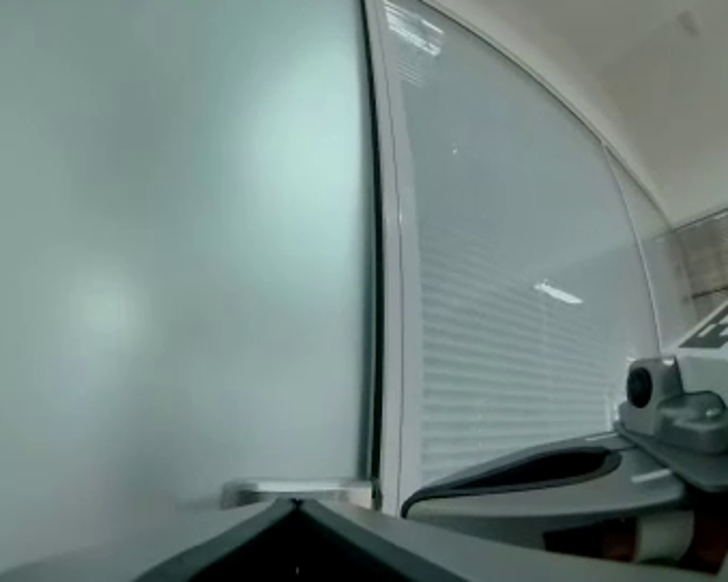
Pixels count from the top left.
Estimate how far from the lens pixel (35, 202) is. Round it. Its depth is about 10 inches.
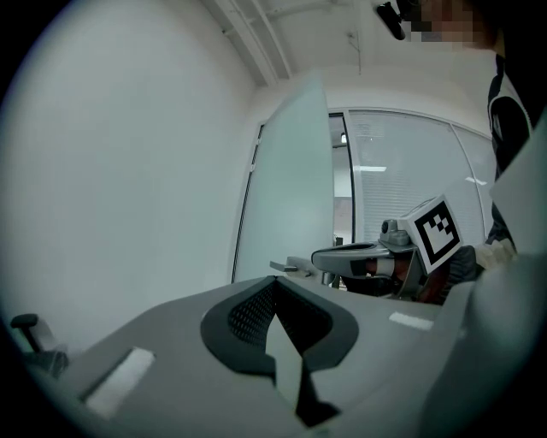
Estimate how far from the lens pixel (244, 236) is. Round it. Its depth is about 40 inches.
